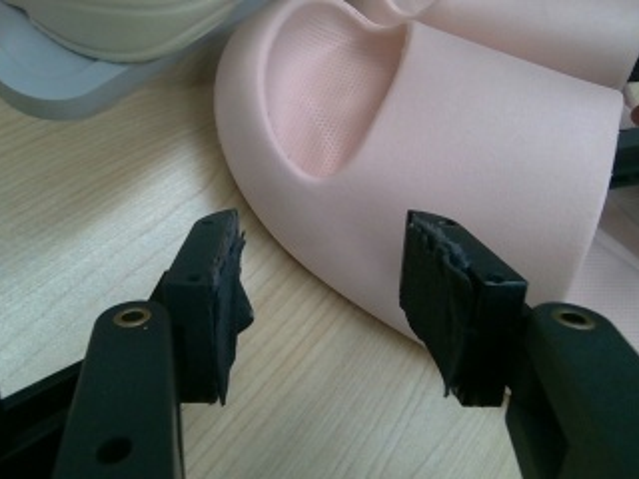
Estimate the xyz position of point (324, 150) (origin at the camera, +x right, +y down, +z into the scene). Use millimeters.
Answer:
(1, -34, 166)

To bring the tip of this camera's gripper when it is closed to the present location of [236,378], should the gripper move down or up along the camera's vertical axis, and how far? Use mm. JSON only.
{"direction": "down", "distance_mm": 41}

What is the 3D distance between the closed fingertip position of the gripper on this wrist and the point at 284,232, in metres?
0.048

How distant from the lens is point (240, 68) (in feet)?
0.500

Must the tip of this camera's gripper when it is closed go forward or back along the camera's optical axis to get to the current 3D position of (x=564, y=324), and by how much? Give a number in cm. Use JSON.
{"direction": "back", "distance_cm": 4.1}

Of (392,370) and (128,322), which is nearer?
(128,322)

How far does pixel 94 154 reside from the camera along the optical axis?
154mm

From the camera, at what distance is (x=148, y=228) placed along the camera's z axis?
15.3 cm

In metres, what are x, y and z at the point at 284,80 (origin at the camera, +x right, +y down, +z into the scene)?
(-0.014, -0.061, 0.166)

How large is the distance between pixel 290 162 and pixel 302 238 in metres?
0.028

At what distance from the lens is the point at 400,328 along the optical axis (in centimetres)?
16.9

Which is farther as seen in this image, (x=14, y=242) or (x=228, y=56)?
(x=228, y=56)

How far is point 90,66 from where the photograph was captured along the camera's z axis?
15.3 cm

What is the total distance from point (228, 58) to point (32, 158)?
0.079m

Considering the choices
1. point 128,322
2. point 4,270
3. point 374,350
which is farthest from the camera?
point 374,350

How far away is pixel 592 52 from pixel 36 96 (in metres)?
0.211

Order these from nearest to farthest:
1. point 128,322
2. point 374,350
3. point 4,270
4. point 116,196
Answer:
point 128,322, point 4,270, point 116,196, point 374,350

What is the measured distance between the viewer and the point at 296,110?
0.557ft

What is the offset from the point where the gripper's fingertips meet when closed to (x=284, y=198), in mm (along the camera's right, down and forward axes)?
(-12, -22, 39)

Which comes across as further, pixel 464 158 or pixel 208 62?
pixel 208 62

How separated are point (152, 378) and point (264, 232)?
0.116 m

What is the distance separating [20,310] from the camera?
0.127m

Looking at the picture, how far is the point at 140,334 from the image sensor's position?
0.217ft

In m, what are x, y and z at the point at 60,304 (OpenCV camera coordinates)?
(-0.084, 0.021, 0.133)

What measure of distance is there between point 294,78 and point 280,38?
0.016m

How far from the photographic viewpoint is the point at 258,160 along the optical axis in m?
0.154

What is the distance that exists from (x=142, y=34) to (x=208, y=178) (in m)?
0.056
